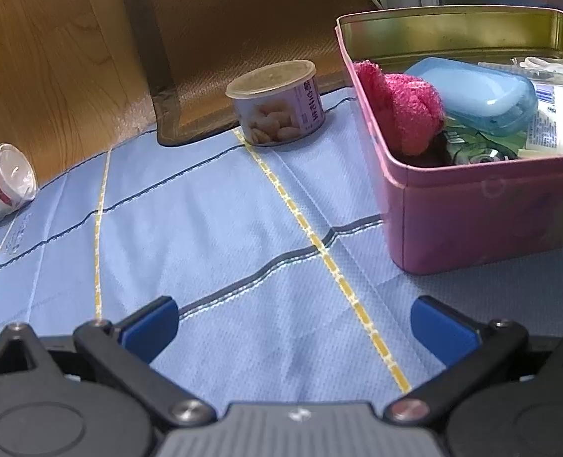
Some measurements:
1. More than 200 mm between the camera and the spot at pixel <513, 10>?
yes
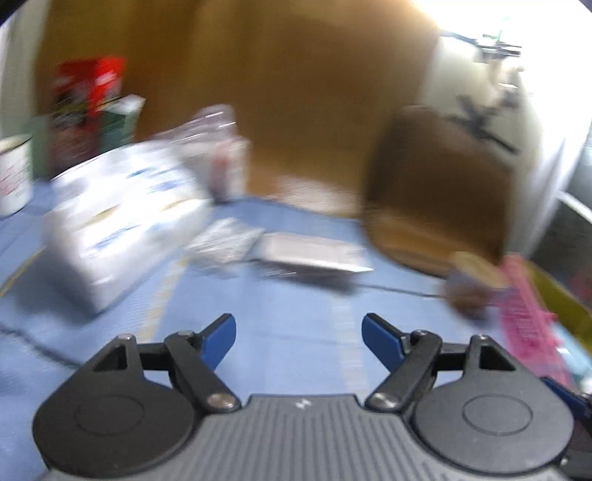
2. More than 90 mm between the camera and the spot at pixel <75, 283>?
yes
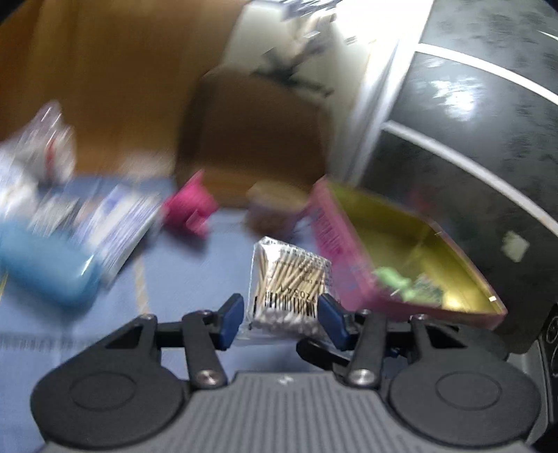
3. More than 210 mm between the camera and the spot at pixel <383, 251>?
yes
